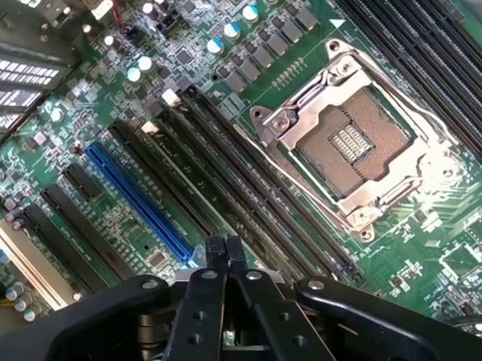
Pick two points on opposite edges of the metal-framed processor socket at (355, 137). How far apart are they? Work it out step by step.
Real size ≈ 8.3 cm
Endpoints: (306, 84), (408, 195)
Size in the image = sqrt((408 - 306)^2 + (195 - 84)^2) = 151 px
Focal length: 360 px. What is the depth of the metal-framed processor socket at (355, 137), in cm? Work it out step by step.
Depth = focal length * real size / size in the image = 360 * 8.3 / 151 = 19.8 cm
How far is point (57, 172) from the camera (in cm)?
23.1
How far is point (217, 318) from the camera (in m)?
0.08
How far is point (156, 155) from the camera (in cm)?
22.1
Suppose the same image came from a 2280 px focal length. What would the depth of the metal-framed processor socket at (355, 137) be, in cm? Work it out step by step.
Depth = focal length * real size / size in the image = 2280 * 8.3 / 151 = 125.3 cm
